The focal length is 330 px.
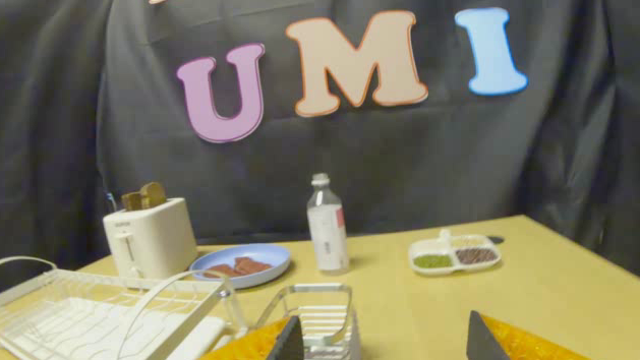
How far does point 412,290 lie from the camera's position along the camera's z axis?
1.506 ft

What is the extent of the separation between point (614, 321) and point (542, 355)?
0.321 metres

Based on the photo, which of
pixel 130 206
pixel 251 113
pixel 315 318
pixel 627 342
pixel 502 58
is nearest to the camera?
pixel 627 342

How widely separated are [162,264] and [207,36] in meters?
0.790

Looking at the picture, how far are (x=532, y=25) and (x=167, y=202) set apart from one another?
113.1cm

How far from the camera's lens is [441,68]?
2.770 ft

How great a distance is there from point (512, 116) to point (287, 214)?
2.381ft

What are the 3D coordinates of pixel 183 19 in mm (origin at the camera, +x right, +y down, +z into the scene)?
(-491, -609, 936)

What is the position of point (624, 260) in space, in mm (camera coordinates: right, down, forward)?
(865, 271, 637)

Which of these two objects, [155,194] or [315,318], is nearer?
[315,318]

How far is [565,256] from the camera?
0.448 m

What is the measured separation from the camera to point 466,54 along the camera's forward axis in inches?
31.84

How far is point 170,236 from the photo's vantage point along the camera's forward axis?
2.093 feet

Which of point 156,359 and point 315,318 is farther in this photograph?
point 315,318

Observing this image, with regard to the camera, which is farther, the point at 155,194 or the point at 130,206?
the point at 155,194

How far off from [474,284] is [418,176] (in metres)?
0.498

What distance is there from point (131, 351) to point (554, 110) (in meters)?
1.102

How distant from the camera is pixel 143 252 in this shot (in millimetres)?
561

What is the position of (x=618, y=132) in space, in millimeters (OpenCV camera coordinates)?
(844, -174, 668)

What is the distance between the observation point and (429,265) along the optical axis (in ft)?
1.672

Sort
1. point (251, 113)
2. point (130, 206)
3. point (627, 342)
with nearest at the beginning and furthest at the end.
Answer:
point (627, 342) < point (130, 206) < point (251, 113)

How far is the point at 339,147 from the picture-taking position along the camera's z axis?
93.6 centimetres

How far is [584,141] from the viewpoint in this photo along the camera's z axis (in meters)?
0.705
